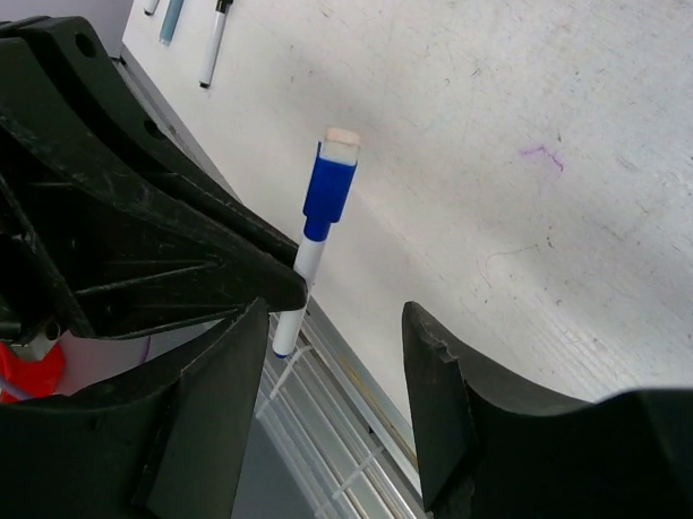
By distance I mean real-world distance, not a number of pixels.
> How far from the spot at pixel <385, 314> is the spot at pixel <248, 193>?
18.1 cm
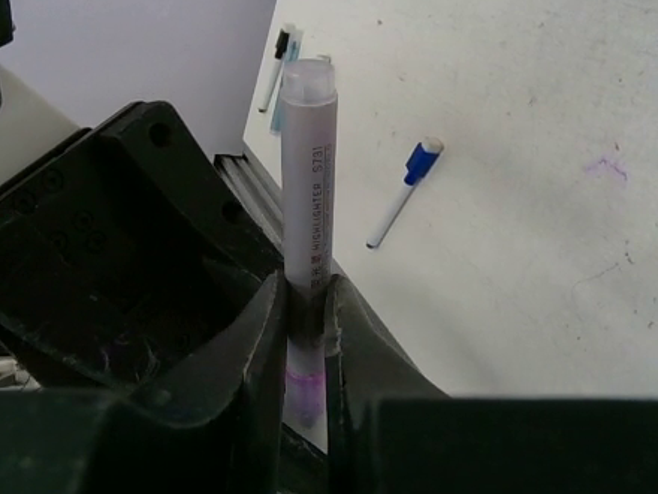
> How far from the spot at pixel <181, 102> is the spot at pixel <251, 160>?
12.6 cm
